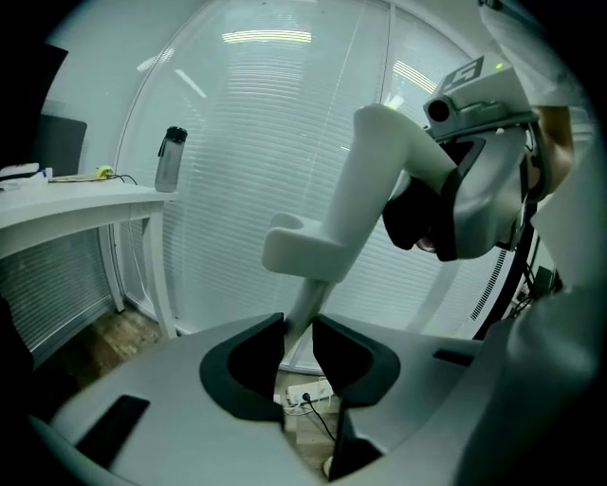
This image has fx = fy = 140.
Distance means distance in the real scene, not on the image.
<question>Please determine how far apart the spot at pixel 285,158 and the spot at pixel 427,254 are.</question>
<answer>Just about 65.7 centimeters.</answer>
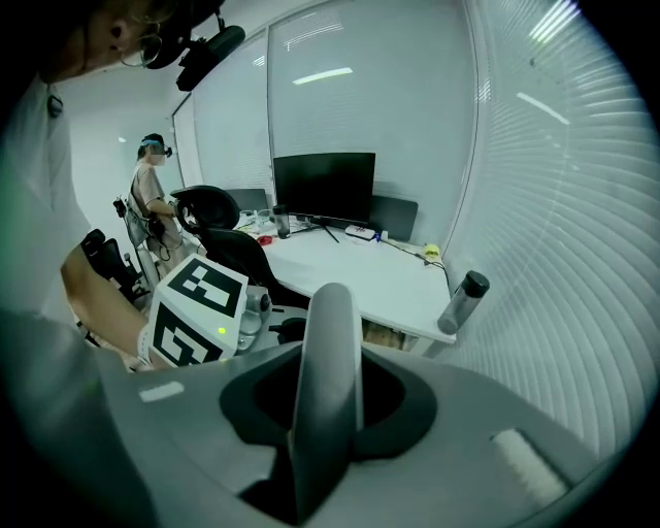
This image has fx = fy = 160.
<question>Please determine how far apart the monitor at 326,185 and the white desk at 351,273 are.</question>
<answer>Just about 51.0 centimeters.</answer>
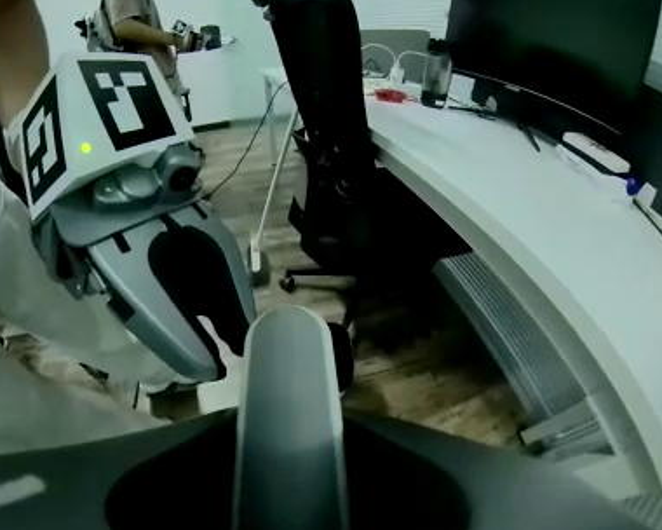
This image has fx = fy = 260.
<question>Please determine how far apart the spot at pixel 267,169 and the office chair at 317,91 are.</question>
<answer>Just about 162.7 centimeters.</answer>
